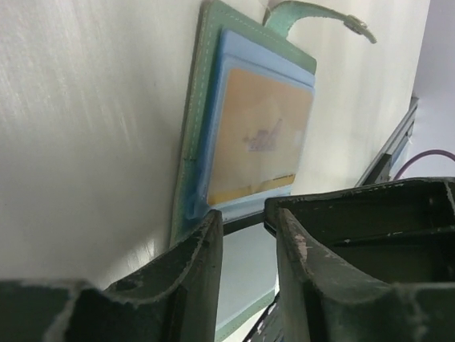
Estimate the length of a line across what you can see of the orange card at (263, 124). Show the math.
Real size ≈ 5.4 cm
Endpoints: (251, 193), (271, 79)
Apparent size = √((271 − 251)² + (193 − 79)²) = 116 px
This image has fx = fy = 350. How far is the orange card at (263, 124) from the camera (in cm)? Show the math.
Distance from the camera = focal length × real size / apparent size = 350 × 5.4 / 116 = 16.3 cm
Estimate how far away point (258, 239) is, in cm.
19.2
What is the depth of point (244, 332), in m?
0.231
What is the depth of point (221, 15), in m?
0.124
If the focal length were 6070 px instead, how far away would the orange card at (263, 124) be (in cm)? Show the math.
Distance from the camera = focal length × real size / apparent size = 6070 × 5.4 / 116 = 282.6 cm
